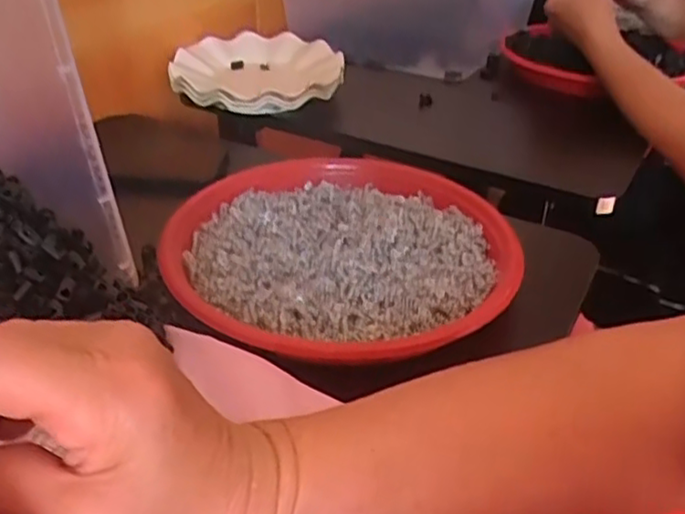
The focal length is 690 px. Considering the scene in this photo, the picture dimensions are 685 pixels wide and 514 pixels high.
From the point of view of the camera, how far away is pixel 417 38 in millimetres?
846

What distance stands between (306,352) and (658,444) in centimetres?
18.0

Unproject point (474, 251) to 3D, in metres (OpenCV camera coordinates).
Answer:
(0.092, -0.004, 0.483)

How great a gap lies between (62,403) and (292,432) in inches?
3.72

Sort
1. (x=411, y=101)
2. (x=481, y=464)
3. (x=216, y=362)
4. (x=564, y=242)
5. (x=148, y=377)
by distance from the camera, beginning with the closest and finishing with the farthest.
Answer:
(x=148, y=377)
(x=481, y=464)
(x=216, y=362)
(x=564, y=242)
(x=411, y=101)

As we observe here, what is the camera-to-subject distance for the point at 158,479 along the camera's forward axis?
20.6cm

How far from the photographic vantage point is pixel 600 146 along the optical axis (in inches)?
30.37

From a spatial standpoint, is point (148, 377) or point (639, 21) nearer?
point (148, 377)

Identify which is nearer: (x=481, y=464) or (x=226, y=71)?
(x=481, y=464)

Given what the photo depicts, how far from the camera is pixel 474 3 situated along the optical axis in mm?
751

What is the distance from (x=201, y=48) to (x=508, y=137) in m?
0.364

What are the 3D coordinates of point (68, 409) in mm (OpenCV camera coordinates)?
(-78, 43, 198)

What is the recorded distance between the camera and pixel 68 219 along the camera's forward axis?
1.423 ft

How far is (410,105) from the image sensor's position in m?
0.779

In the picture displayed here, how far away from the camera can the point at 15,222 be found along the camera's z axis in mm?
424

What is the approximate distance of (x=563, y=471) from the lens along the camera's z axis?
28.1cm

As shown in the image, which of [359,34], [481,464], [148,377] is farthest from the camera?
[359,34]

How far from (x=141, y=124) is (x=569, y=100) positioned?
46.7 cm

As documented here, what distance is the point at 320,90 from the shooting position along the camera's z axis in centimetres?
69.5

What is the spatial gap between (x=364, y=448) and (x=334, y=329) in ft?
0.526

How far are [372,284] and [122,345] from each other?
0.247 m

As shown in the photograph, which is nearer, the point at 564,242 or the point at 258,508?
the point at 258,508

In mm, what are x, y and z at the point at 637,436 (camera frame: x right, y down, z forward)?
(122, 74, 286)
